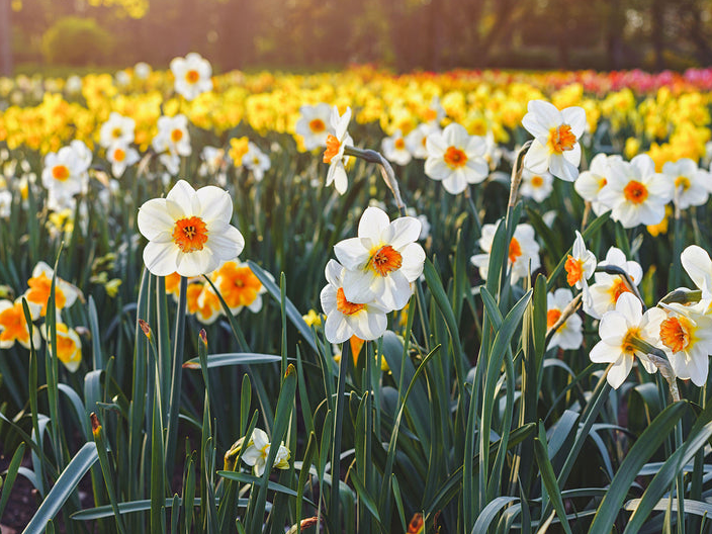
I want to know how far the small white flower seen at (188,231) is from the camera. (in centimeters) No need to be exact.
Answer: 101 centimeters
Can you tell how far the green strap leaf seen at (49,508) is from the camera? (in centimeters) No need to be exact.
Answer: 101 centimeters
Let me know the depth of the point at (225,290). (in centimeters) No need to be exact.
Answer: 132 centimeters
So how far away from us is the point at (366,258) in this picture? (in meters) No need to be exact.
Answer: 0.98 meters
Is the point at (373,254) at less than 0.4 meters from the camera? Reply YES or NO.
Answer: NO
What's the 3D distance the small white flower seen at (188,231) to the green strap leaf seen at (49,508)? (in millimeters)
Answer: 258 millimeters
